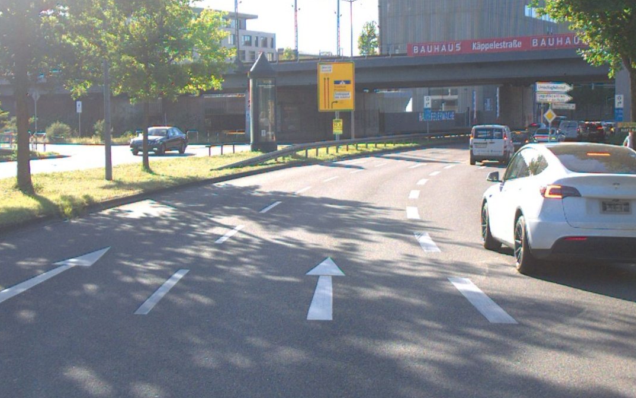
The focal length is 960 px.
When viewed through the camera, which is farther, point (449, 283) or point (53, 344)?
point (449, 283)

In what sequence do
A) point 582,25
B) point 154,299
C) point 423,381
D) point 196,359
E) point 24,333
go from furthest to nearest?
point 582,25, point 154,299, point 24,333, point 196,359, point 423,381

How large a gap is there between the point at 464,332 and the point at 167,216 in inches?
470

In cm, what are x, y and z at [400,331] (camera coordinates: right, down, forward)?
(70, 109, 832)

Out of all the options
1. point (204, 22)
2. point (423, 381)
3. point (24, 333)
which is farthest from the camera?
point (204, 22)

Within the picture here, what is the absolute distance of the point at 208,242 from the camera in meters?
15.0

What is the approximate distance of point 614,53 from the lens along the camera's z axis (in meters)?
20.2

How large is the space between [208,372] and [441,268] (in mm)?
6314

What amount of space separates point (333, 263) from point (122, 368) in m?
6.31

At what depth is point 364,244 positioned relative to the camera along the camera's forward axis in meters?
15.3

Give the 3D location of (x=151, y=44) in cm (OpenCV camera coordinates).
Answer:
(-550, -487, 3144)

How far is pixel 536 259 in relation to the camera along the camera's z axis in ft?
37.6

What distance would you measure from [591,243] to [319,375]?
518 cm

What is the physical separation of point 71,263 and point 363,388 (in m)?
6.68

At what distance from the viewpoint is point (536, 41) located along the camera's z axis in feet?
236

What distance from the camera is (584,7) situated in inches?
735

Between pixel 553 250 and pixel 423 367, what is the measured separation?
4.64 meters

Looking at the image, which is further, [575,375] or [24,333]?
[24,333]

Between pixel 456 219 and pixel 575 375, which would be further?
pixel 456 219

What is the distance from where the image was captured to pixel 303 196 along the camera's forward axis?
26.0m

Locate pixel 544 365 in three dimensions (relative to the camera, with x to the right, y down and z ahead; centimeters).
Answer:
(168, 117, 719)

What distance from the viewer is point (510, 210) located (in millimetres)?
13324

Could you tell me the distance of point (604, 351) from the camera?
25.2 feet
